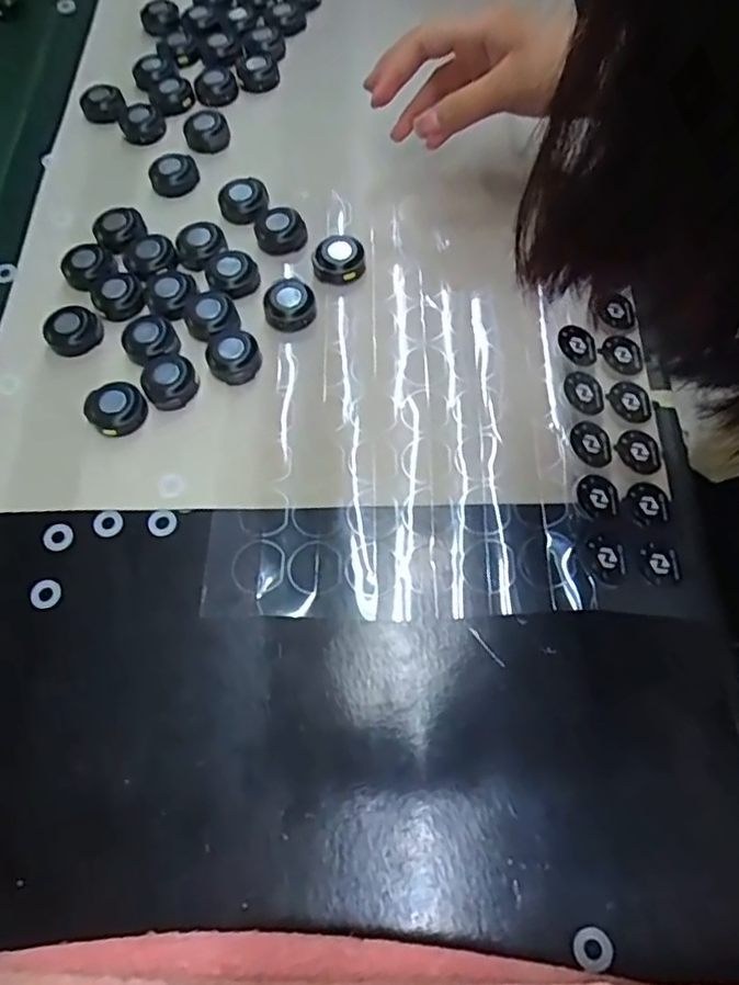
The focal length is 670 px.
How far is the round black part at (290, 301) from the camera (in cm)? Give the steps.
Opposite edges: (290, 278), (290, 333)
True size ~ 3.1 cm
Size in pixels = 333 - 278 = 55 px
Depth = focal length * true size / size in pixels = 670 * 3.1 / 55 = 37.8 cm
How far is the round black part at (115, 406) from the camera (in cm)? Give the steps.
Opposite edges: (83, 409), (148, 409)
True size ~ 3.5 cm
Size in pixels = 148 - 83 = 65 px
Depth = focal length * true size / size in pixels = 670 * 3.5 / 65 = 36.1 cm
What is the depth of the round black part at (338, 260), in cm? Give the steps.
Opposite edges: (311, 259), (365, 259)
True size ~ 3.2 cm
Size in pixels = 365 - 311 = 54 px
Depth = focal length * true size / size in pixels = 670 * 3.2 / 54 = 39.7 cm
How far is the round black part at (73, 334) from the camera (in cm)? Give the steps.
Opposite edges: (42, 331), (103, 331)
True size ~ 3.5 cm
Size in pixels = 103 - 42 = 61 px
Depth = focal length * true size / size in pixels = 670 * 3.5 / 61 = 38.4 cm
